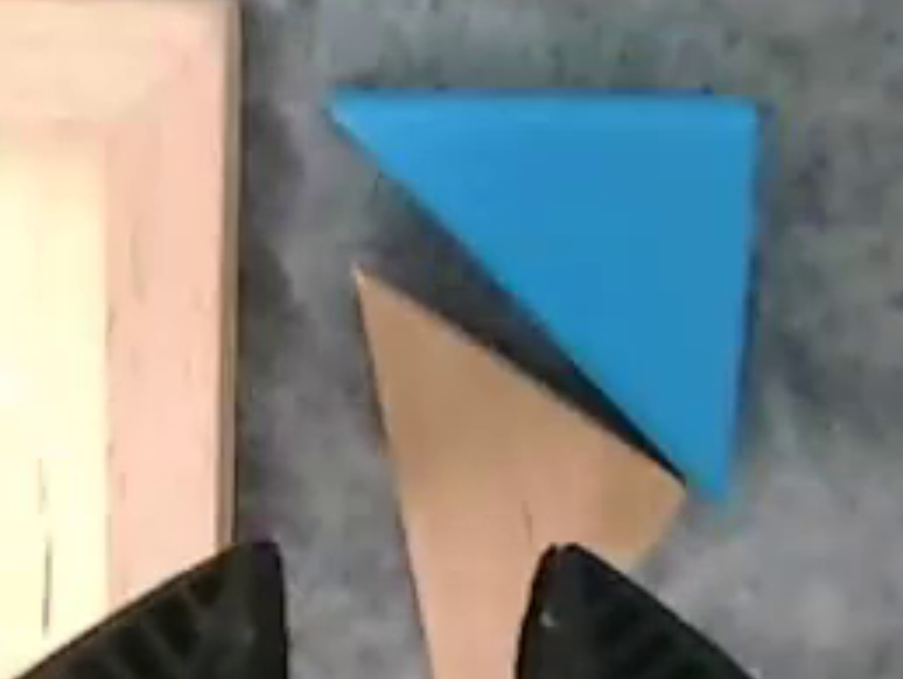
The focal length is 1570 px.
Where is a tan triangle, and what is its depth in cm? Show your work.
Position in the image: (505, 477)
Edges: (402, 525), (670, 473)
Apparent size = sqrt((670 - 402)^2 + (525 - 473)^2) = 273 px
Physical size: about 2.4 cm
Depth = focal length * physical size / apparent size = 1570 * 2.4 / 273 = 13.8 cm
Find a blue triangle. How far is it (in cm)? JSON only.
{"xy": [607, 208], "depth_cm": 12.9}
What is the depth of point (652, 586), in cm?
14.6
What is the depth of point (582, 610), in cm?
11.8
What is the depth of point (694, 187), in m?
0.128
